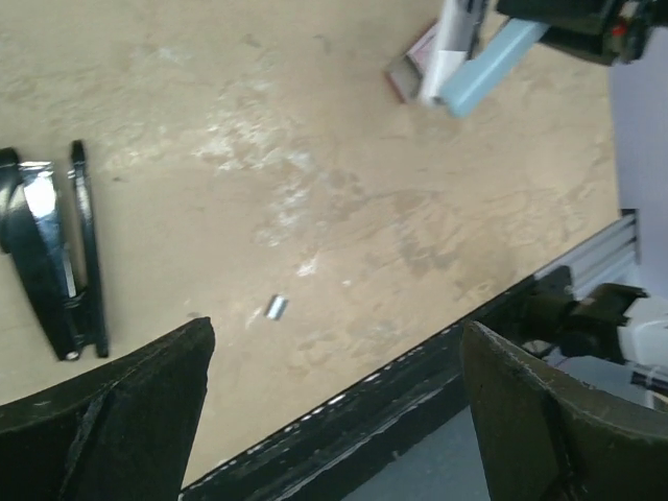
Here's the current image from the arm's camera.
The point at (593, 275) has a depth from the camera of 27 in.
As far as I can tell, the point at (442, 240) is 20 in from the camera.
Seen from the camera, the point at (528, 203) lies at a depth of 23 in.
The distance of the point at (208, 456) from the point at (257, 430) is about 2 in.
Looking through the camera, the point at (208, 456) is about 16 in away.
